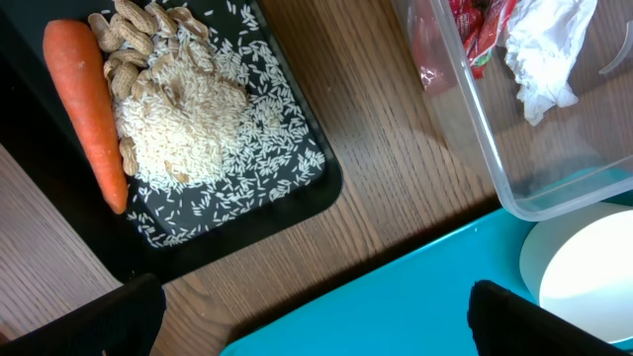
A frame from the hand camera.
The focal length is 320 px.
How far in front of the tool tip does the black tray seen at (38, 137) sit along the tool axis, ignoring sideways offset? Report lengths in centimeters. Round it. about 14 cm
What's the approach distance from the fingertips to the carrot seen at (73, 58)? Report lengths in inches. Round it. about 6 in
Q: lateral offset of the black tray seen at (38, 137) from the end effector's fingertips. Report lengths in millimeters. left by 197 mm
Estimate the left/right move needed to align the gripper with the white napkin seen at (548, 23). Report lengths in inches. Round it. right by 6 in
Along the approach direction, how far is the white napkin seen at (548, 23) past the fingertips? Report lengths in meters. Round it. about 0.16 m
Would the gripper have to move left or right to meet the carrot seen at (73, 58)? left
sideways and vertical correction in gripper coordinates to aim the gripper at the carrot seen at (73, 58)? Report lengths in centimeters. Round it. left by 15 cm and up by 5 cm
